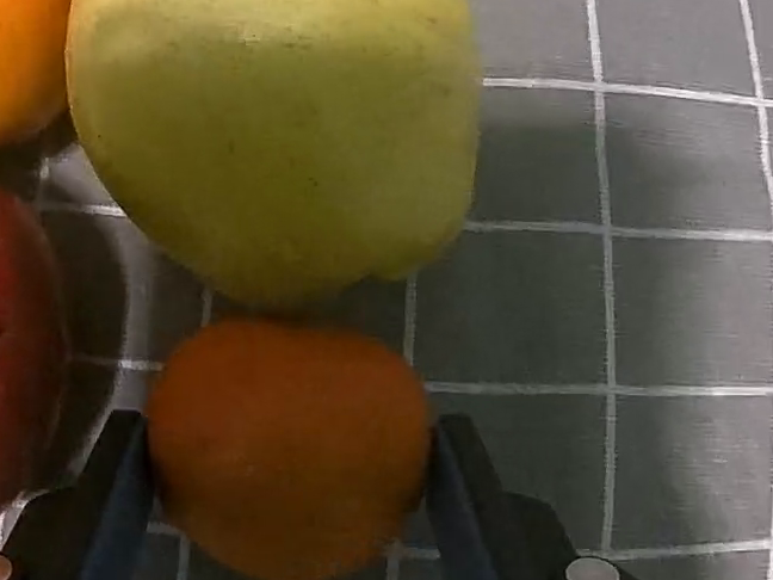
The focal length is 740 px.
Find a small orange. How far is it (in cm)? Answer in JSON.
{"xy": [285, 436], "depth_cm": 9.7}
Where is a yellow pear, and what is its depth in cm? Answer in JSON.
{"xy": [272, 31], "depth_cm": 9.5}
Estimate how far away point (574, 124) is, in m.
0.145
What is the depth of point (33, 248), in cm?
11.9
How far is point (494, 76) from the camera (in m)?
0.150
